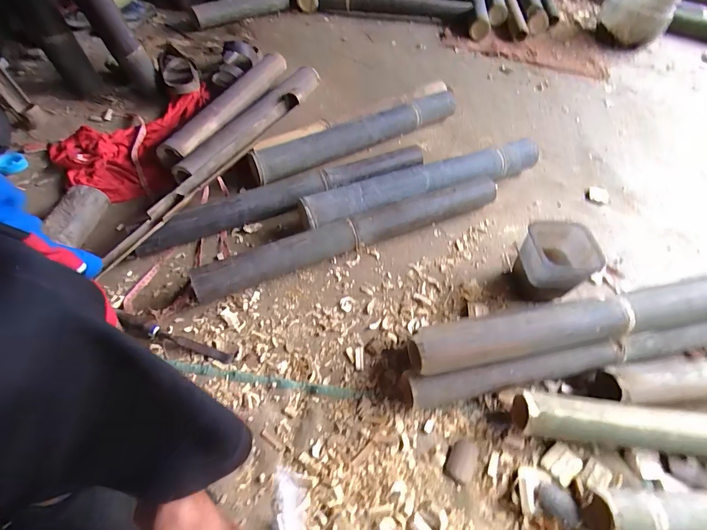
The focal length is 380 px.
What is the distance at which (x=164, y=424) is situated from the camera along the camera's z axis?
28.5cm

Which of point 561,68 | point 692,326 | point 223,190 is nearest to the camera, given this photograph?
point 692,326

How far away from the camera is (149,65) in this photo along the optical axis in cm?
101.8

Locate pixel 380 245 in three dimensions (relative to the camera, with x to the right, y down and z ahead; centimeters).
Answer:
(5.6, -4.2, 79.1)

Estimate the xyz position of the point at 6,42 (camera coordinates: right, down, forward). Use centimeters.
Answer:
(-100.2, -64.2, 109.9)

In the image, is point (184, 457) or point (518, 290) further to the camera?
point (518, 290)

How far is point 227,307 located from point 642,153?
1.114 meters

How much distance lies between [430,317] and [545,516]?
1.070 feet

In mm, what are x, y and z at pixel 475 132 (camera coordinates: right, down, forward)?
(322, -350, 1007)

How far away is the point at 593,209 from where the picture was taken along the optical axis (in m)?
0.871

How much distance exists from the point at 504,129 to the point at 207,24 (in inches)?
44.82

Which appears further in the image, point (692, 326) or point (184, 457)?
point (692, 326)

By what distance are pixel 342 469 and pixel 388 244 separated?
42.9cm

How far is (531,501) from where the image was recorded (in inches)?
20.50

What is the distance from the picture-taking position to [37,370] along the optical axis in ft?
0.629

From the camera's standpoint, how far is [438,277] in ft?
2.470

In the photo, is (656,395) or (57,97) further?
(57,97)

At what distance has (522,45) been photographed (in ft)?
3.848

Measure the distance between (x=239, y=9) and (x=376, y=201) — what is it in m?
1.078

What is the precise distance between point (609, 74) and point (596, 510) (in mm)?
1196

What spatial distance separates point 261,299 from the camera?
0.711 meters

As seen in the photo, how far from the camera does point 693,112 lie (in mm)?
1091

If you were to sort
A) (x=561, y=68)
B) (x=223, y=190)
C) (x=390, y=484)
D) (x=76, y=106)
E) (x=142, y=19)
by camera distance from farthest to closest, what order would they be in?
(x=142, y=19)
(x=561, y=68)
(x=76, y=106)
(x=223, y=190)
(x=390, y=484)
